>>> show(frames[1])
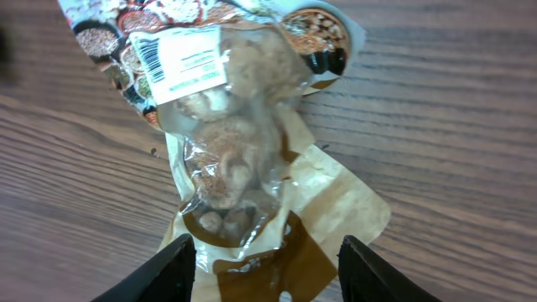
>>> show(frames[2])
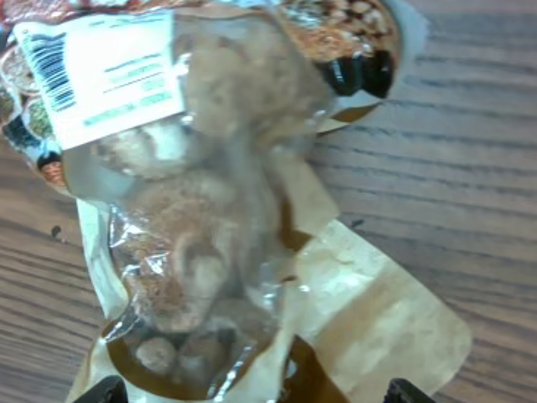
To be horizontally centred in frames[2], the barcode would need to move right.
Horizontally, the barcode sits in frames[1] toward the left.
